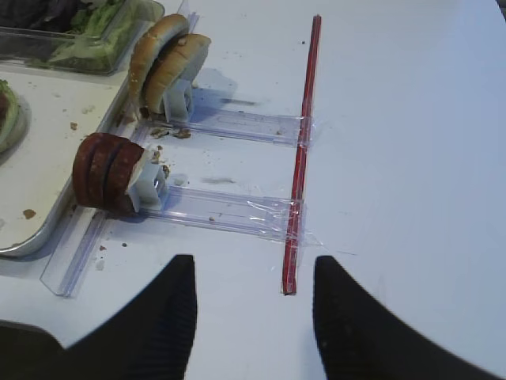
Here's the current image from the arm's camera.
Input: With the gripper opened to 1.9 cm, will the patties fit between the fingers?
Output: nope
